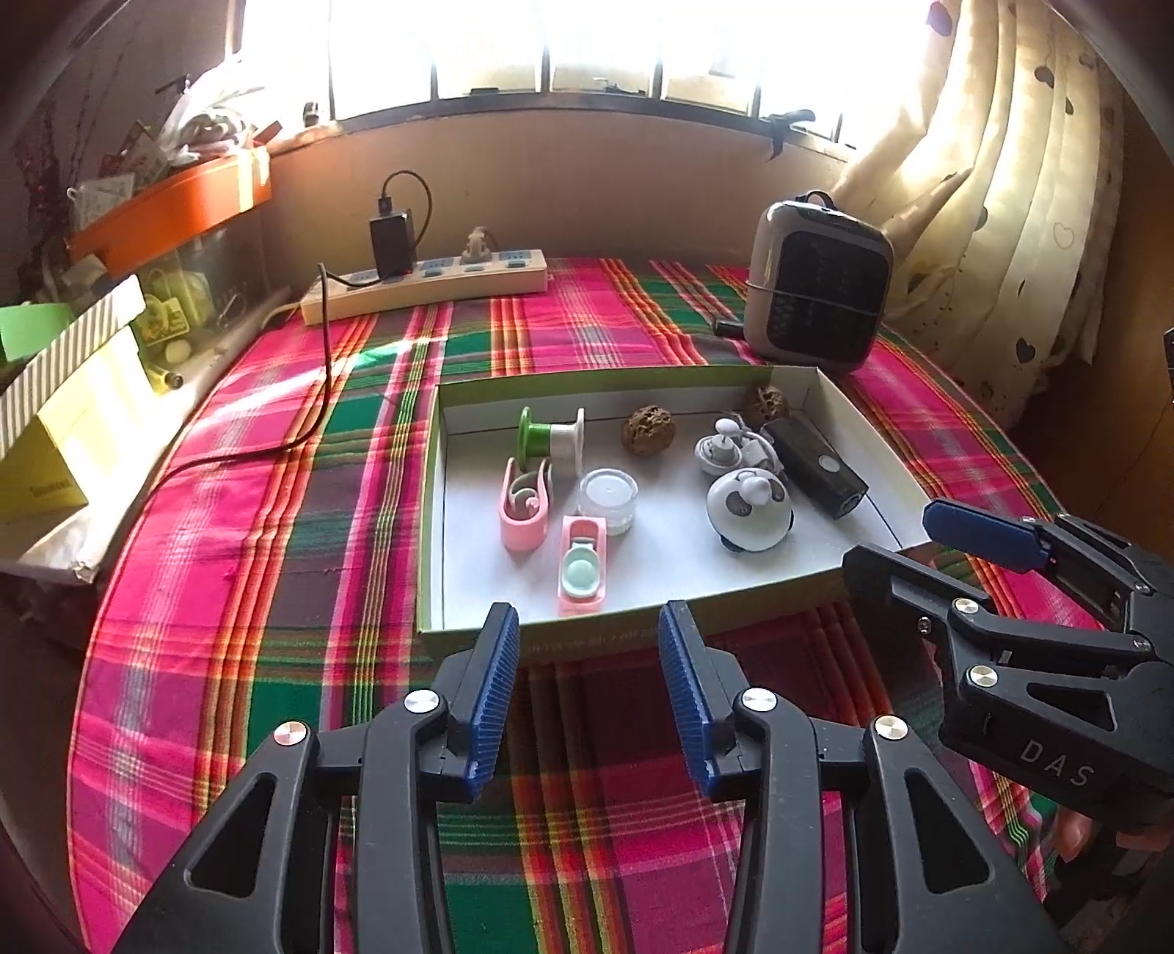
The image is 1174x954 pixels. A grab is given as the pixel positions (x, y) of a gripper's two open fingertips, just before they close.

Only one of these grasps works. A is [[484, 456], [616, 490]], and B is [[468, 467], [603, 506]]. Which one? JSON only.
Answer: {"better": "A", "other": "blocked"}

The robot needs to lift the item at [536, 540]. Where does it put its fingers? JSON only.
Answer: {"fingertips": [[475, 534], [597, 451]]}

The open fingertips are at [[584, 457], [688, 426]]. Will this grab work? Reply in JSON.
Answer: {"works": false, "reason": "blocked"}

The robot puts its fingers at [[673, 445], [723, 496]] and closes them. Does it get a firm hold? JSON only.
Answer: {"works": false, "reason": "finger_hits_object"}

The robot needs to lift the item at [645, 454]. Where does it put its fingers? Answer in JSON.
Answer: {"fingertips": [[616, 431], [674, 463]]}

